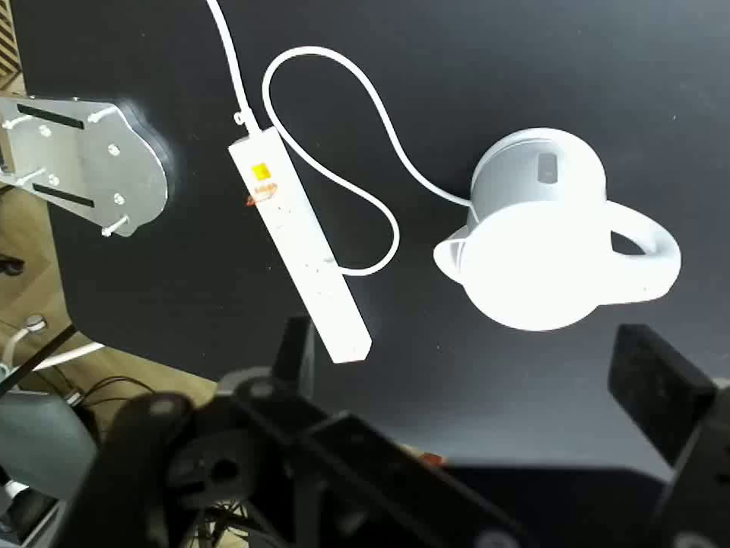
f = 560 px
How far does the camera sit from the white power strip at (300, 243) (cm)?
69 cm.
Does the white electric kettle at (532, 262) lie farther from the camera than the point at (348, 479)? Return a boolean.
True
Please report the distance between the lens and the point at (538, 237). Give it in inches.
18 in.
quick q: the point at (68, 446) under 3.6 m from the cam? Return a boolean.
True
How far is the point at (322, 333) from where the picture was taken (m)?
0.76 m.
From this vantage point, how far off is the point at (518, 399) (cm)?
77 cm.
